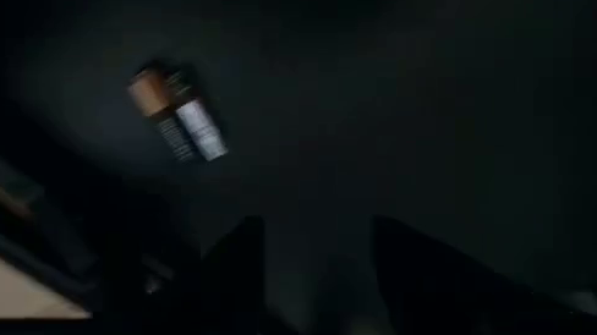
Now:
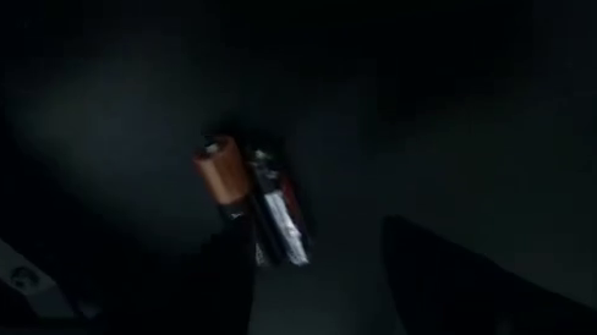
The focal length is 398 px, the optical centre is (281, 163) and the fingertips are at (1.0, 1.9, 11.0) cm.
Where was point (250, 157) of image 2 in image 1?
[166, 79]
